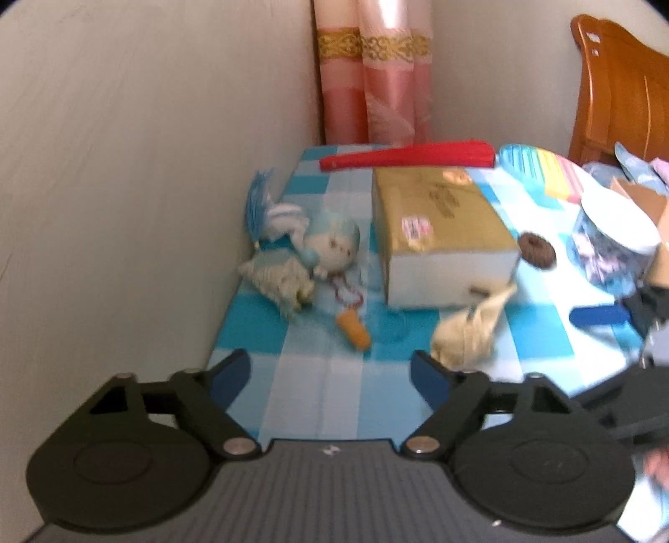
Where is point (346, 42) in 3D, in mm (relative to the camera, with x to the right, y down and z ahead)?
(29, -463, 476)

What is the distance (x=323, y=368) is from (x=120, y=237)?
0.477 ft

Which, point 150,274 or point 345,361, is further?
point 345,361

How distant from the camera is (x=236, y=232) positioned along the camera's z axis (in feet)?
0.851

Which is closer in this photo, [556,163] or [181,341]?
[181,341]

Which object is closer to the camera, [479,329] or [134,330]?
[134,330]

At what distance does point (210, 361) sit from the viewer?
8.31 inches

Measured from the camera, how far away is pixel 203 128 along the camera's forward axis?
0.614ft

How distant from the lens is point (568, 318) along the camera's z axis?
0.207 meters

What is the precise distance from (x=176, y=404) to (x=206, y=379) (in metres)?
0.022

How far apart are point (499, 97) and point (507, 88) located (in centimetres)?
5.4

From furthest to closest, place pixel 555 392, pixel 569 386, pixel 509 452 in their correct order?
1. pixel 569 386
2. pixel 555 392
3. pixel 509 452

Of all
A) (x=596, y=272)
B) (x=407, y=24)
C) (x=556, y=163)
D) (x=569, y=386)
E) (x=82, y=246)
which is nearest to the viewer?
(x=82, y=246)

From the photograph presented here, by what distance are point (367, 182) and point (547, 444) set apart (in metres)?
0.381

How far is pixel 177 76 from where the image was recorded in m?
0.142

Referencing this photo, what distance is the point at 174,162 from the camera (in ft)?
0.525

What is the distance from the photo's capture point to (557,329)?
202 millimetres

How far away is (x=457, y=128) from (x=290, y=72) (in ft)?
2.931

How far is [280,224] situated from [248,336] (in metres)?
0.112

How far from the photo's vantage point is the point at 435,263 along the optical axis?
0.196 m

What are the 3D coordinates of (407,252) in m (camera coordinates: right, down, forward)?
(0.048, -0.018, 0.192)

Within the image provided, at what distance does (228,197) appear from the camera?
0.792 feet

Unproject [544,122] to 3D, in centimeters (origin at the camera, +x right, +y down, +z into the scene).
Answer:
(85.3, -63.4, 91.2)
